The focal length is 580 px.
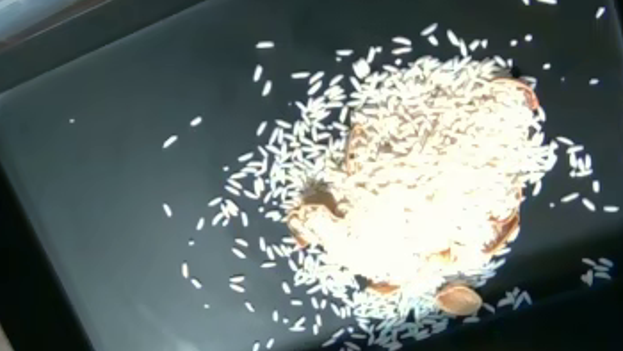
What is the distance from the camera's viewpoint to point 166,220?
0.244 meters

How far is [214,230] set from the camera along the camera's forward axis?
0.807 feet

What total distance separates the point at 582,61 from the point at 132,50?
173 mm

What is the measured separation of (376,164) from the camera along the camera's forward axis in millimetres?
239

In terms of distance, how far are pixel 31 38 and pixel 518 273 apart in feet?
0.711

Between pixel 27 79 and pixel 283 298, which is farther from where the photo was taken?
pixel 283 298

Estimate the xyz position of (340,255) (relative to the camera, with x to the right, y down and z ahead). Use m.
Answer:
(0.011, 0.034, 0.249)

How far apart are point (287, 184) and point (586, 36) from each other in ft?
0.409

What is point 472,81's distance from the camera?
0.236 metres

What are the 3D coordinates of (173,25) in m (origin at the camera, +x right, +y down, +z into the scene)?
(-0.055, -0.060, 0.226)

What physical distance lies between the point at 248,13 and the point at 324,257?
0.345 feet

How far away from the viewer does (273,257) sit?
0.250m

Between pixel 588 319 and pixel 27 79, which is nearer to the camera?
pixel 27 79

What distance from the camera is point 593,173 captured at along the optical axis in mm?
249

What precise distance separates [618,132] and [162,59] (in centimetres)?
18.0

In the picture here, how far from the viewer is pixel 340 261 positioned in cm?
25.0

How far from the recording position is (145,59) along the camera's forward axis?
228 mm

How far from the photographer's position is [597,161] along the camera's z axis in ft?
0.813

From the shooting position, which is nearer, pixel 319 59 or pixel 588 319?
pixel 319 59

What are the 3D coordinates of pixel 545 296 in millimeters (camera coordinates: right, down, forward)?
(96, 51, 260)

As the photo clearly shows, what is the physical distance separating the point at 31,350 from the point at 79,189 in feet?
0.231
